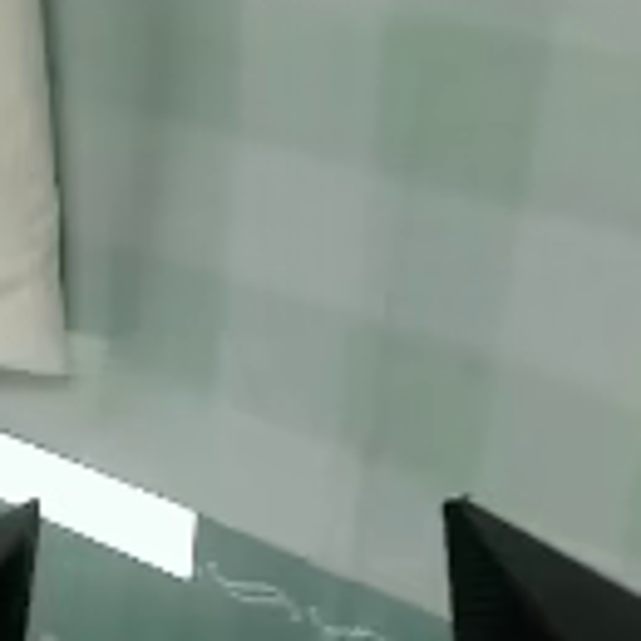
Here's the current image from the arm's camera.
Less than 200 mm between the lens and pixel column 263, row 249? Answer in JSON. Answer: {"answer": false}
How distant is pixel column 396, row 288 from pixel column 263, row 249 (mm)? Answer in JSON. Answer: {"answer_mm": 41}
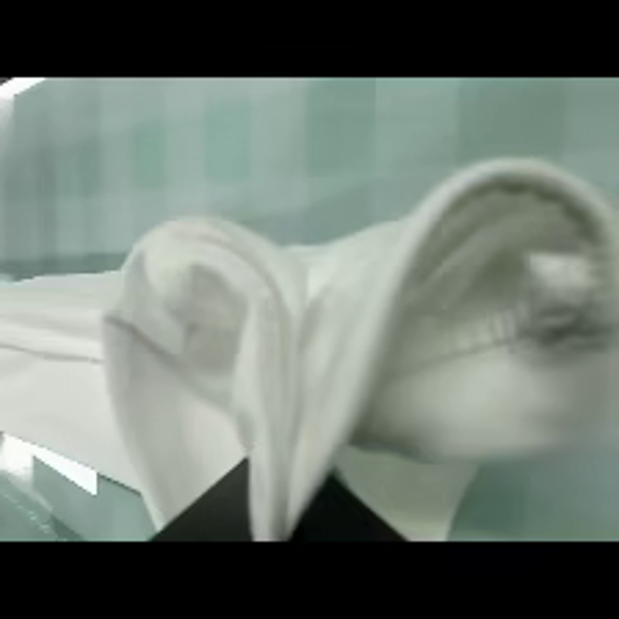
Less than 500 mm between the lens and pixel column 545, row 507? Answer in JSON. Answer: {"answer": true}
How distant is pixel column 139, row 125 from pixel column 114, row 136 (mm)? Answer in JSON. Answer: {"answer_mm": 26}
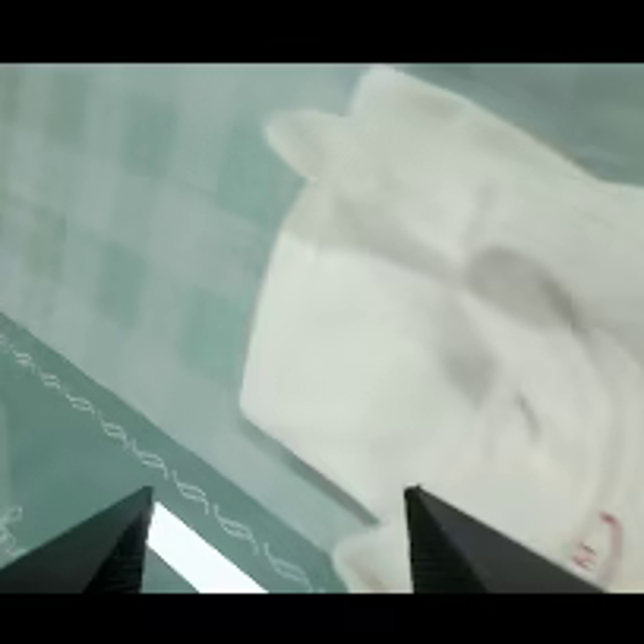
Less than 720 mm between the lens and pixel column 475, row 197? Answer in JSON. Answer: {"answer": true}
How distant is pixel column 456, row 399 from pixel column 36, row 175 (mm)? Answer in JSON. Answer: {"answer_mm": 368}
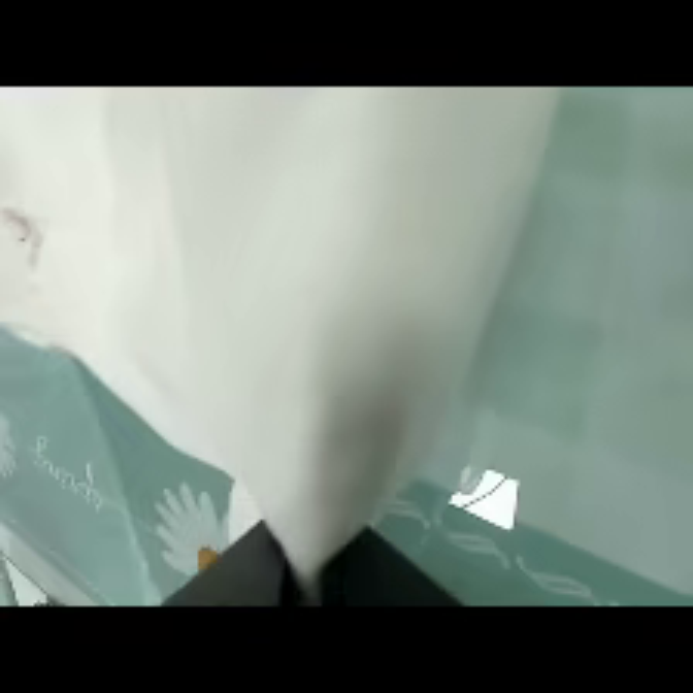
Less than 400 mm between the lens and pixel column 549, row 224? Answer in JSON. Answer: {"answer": true}
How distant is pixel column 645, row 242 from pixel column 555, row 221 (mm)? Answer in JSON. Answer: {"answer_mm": 25}
